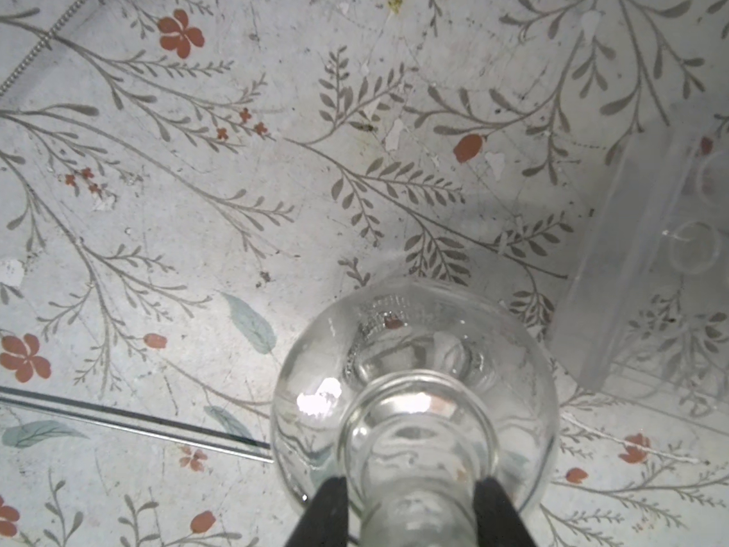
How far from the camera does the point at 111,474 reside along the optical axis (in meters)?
0.18

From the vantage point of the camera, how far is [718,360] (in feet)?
0.49

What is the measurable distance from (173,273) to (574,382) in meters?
0.15

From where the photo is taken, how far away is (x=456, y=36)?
5.49 inches

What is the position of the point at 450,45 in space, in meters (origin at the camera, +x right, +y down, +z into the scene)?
(0.029, -0.072, 0.140)

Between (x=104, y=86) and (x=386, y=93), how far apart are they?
94 millimetres

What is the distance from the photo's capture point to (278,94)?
149 millimetres

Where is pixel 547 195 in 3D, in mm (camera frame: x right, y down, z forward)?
(65, -26, 147)

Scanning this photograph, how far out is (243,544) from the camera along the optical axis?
7.21 inches

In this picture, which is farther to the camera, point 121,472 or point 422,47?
point 121,472

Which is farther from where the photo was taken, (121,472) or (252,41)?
(121,472)

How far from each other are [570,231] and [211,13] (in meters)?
0.14

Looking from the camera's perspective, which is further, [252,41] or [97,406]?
[97,406]

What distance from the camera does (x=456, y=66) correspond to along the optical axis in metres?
0.14

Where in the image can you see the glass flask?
(412, 361)

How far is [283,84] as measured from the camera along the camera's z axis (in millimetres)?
148

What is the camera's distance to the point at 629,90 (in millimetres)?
137

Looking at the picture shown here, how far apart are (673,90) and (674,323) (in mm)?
79
